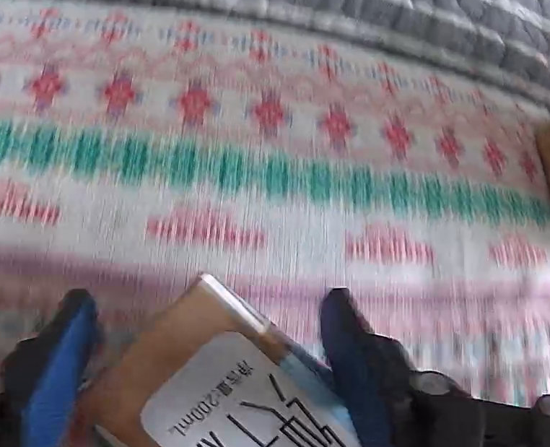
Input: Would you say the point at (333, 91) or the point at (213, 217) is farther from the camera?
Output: the point at (333, 91)
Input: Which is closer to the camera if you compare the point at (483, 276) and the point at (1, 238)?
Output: Closer: the point at (1, 238)
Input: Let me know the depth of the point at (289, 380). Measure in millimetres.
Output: It's about 102 millimetres away.
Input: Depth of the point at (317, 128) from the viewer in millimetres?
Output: Looks like 179 millimetres.
